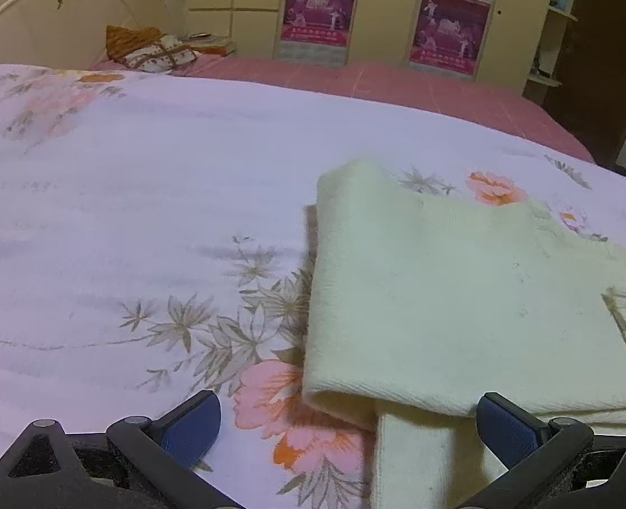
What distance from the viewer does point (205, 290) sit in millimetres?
182

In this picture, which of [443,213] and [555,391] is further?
[443,213]

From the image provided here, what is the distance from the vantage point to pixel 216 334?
163 mm

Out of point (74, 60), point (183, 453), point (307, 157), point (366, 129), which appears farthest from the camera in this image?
point (74, 60)

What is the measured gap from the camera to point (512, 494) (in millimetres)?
62

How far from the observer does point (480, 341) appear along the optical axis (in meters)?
0.157

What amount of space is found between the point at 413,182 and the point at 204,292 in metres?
0.172

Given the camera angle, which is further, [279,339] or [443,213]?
[443,213]

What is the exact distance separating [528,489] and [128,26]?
205.5 centimetres

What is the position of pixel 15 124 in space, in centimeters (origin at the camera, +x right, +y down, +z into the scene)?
(-28.0, -12.9, 30.8)

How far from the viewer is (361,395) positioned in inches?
5.14

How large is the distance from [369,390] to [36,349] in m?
0.135

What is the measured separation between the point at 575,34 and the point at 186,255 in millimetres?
3251

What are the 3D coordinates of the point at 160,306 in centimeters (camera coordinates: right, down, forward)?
(-6.5, 2.1, 17.2)

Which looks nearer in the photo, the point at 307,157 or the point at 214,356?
the point at 214,356

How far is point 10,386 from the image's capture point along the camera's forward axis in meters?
0.130

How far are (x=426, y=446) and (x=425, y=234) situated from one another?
4.70 inches

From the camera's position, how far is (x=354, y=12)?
2.108 metres

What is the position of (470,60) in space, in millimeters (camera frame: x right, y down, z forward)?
(896, -1177, 2189)

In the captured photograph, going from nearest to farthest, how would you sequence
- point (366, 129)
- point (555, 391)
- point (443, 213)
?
point (555, 391) → point (443, 213) → point (366, 129)

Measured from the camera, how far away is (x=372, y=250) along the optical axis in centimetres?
19.0

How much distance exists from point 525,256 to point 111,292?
21.3 centimetres

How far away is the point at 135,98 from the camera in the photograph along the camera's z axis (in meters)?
0.361
